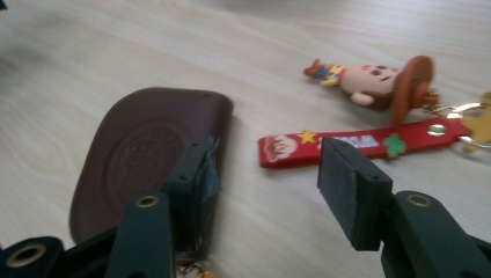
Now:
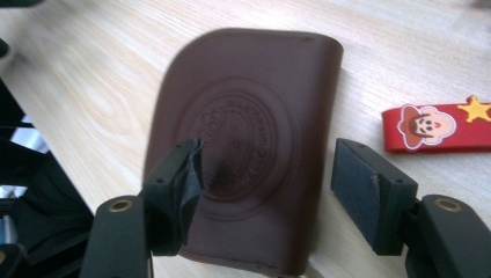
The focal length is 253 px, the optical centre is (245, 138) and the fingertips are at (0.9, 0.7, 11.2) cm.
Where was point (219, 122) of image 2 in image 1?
[144, 150]
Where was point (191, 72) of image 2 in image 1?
[124, 115]
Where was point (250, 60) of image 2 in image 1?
[169, 107]
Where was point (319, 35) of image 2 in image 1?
[214, 93]
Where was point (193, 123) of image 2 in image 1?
[123, 152]
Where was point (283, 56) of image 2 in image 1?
[191, 104]
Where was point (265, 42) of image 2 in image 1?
[180, 95]
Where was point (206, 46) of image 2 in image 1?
[138, 99]
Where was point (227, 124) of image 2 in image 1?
[149, 151]
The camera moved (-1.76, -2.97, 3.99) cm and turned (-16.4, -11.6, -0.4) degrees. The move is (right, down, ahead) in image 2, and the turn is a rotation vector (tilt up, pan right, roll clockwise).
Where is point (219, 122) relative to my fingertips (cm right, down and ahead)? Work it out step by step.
Match in image 1: (144, 150)
Lens distortion: small
With the camera's turn undone = (144, 150) rotated by (16.4, 11.6, 0.4) degrees = (198, 77)
Parallax in y = 77 − 122 = -45 px
Pixels from centre = 77 − 138 = -61 px
Depth = (focal length × move down − pixels from centre × move ahead) ÷ parallax = (253 × (-2.97) − (-61) × 3.99) ÷ (-45) = (-751.41 − (-243.39)) ÷ (-45) = -508.02 ÷ (-45) = 11.3 cm
Right of the camera = (x − centre x) × depth ÷ focal length = (219 − 245) × 11.3 ÷ 253 = -1.2 cm
Down from the camera = (y − centre y) × depth ÷ focal length = (122 − 138) × 11.3 ÷ 253 = -0.7 cm
Offset = (right, down, depth) − fingertips = (-1.2, -0.7, 11.3) − (0.9, 0.7, 11.2) = (-2.1, -1.4, 0.1) cm
Would the fingertips close on that exact spot? maybe
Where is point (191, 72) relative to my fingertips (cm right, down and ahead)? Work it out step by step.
Match in image 1: (124, 115)
Lens distortion: small
With the camera's turn undone = (124, 115) rotated by (16.4, 11.6, 0.4) degrees = (177, 42)
Parallax in y = 42 − 72 = -30 px
Pixels from centre = 42 − 138 = -96 px
Depth = (focal length × move down − pixels from centre × move ahead) ÷ parallax = (253 × (-2.97) − (-96) × 3.99) ÷ (-30) = (-751.41 − (-383.04)) ÷ (-30) = -368.37 ÷ (-30) = 12.3 cm
Right of the camera = (x − centre x) × depth ÷ focal length = (191 − 245) × 12.3 ÷ 253 = -2.6 cm
Down from the camera = (y − centre y) × depth ÷ focal length = (72 − 138) × 12.3 ÷ 253 = -3.2 cm
Offset = (right, down, depth) − fingertips = (-2.6, -3.2, 12.3) − (0.9, 0.7, 11.2) = (-3.5, -3.9, 1.1) cm
Would the fingertips close on that exact spot? no
